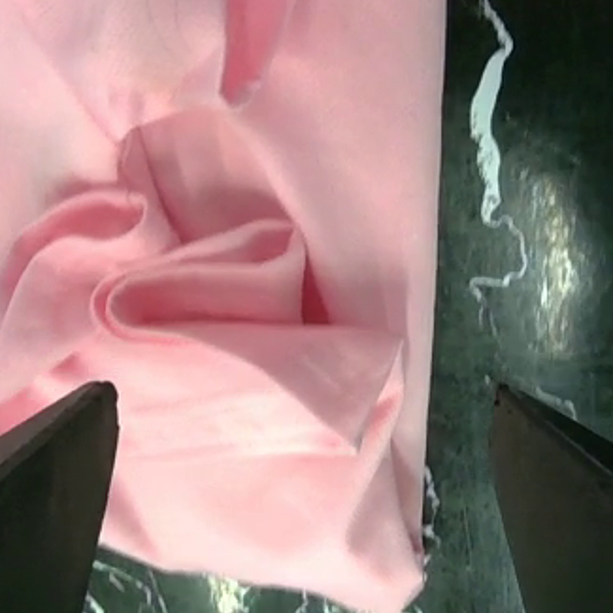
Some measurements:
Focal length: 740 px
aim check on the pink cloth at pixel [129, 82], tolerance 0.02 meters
no
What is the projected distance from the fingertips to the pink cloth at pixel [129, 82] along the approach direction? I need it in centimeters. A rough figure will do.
9 centimeters along the approach axis.
